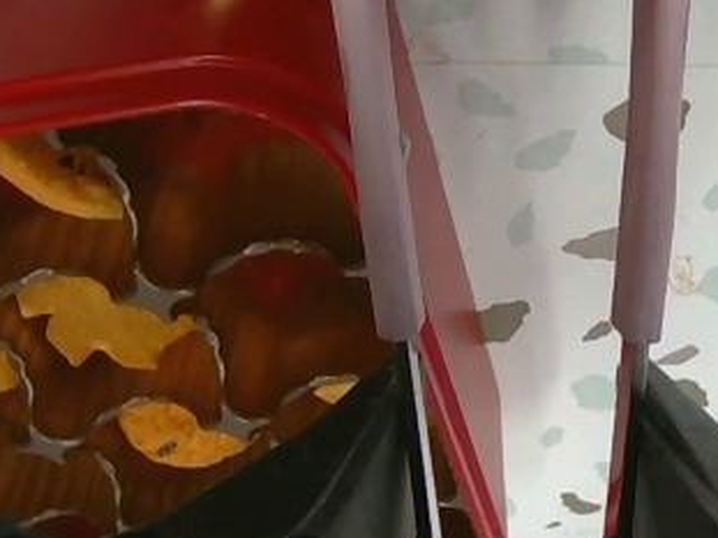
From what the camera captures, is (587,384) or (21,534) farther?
(587,384)

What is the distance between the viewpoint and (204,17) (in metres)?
0.139

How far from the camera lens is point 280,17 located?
0.140 metres

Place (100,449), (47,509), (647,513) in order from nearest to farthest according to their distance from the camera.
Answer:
(647,513)
(100,449)
(47,509)

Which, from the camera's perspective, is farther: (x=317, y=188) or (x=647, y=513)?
(x=317, y=188)

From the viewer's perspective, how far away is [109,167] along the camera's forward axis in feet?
0.539

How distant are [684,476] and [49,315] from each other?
0.153 metres

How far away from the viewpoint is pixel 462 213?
22.2cm

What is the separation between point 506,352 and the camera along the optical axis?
0.261m

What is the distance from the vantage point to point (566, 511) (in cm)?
32.7

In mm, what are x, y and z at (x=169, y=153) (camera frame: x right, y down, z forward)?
(-32, -20, 168)

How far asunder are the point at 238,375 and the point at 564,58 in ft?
0.315

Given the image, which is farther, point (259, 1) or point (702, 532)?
point (259, 1)

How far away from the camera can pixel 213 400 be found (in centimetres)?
20.3

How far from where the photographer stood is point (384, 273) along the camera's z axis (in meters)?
0.121

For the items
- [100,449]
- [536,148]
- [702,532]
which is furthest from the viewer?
[100,449]

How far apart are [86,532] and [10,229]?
10.1 cm

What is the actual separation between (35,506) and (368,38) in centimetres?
18.7

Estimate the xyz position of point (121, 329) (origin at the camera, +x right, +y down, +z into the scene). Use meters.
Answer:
(-0.050, 0.013, 0.207)

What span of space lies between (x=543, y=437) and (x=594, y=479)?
1.37 inches

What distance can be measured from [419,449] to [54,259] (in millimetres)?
87

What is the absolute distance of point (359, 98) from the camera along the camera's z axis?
0.387ft

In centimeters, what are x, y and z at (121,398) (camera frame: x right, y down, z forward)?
(-5.1, 2.9, 21.4)
